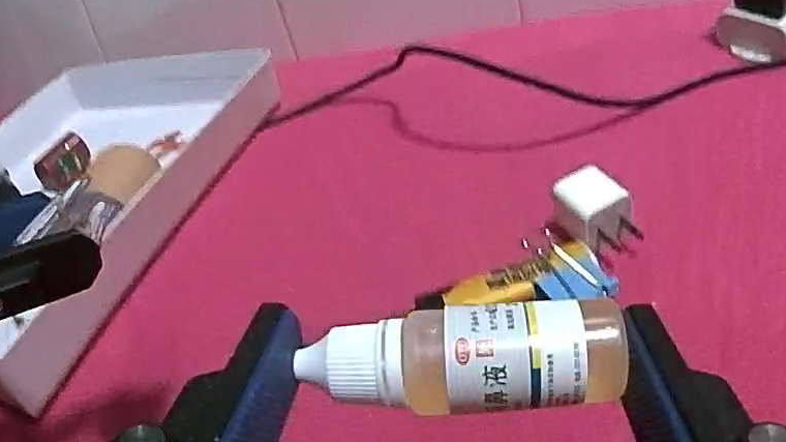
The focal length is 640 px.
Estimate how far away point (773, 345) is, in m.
0.22
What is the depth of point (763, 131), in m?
0.33
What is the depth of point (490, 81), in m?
0.44
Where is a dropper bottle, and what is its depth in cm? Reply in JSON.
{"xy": [551, 352], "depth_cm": 10.5}
